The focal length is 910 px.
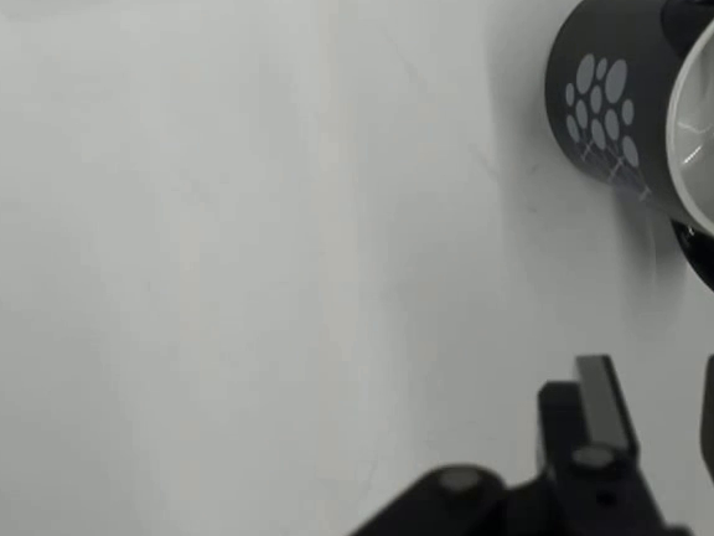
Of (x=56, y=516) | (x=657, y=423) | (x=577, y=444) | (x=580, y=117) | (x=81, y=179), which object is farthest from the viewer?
(x=657, y=423)

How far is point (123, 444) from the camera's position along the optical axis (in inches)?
14.11

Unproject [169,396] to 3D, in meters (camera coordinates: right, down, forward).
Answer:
(-0.069, 0.049, 0.356)

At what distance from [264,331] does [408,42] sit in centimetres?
12.0

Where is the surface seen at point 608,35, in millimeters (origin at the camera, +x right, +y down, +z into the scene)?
(81, -75, 289)

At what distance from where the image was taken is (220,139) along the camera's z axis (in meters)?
0.332

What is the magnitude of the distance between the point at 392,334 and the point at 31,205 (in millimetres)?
135

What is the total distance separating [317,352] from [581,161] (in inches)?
4.95

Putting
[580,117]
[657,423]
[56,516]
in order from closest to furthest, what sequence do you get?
[580,117] < [56,516] < [657,423]

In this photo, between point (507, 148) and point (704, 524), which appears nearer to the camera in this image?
point (507, 148)

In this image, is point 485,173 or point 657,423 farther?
point 657,423

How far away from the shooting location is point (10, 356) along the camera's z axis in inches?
13.46

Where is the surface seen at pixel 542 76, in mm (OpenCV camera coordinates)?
(71, -73, 344)

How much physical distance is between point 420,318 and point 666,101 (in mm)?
149

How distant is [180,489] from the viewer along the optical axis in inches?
14.47

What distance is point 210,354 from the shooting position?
354 mm

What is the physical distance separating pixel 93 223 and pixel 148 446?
0.287ft

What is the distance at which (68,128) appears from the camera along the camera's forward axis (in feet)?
1.061

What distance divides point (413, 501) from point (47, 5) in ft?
0.818

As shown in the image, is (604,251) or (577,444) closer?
(577,444)

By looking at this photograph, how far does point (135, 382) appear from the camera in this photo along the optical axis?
35.2 centimetres

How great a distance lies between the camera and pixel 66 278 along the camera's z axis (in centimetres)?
33.8

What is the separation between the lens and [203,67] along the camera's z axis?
0.325 meters
